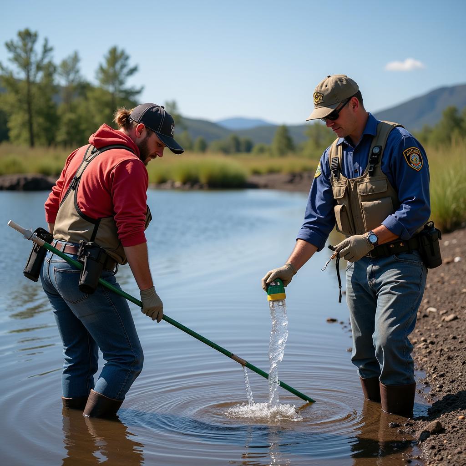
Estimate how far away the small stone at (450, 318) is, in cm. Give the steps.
Opposite edges: (442, 321), (457, 315)
Actual size ≈ 14.7 cm
Size in pixels = √((457 - 442)² + (321 - 315)²) = 16 px
Focal length ≈ 610 px
Distance from the camera = focal length · actual size / size in pixels = 610 · 14.7 / 16 = 560.4 cm
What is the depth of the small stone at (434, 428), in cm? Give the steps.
Opposite edges: (422, 432), (441, 423)
Actual size ≈ 12.1 cm
Size in pixels = √((441 - 422)² + (432 - 423)²) = 21 px
Distance from the camera = focal length · actual size / size in pixels = 610 · 12.1 / 21 = 351.5 cm
